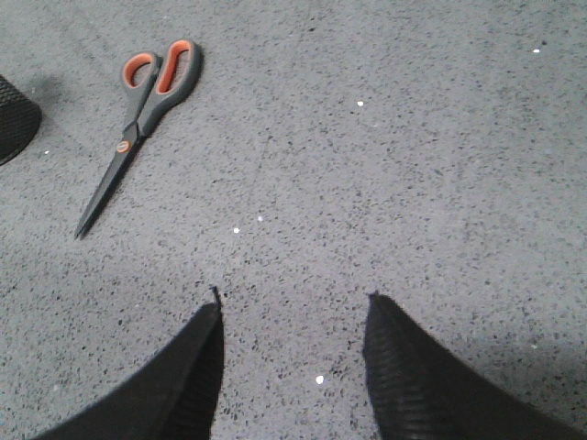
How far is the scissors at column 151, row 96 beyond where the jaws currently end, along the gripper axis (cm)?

around 29.4 centimeters

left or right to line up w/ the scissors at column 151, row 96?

left

